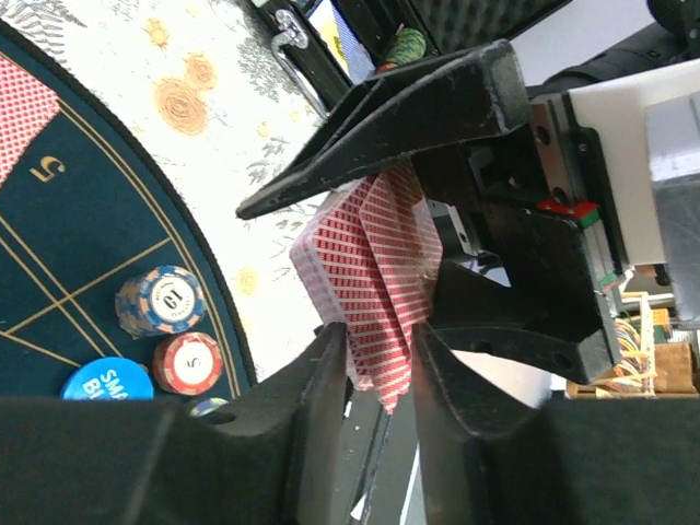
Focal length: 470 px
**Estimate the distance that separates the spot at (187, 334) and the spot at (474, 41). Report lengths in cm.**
Roughly 54.2 centimetres

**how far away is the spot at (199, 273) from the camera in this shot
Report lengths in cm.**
Roughly 34.6 centimetres

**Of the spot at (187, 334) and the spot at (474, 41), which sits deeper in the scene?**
The spot at (474, 41)

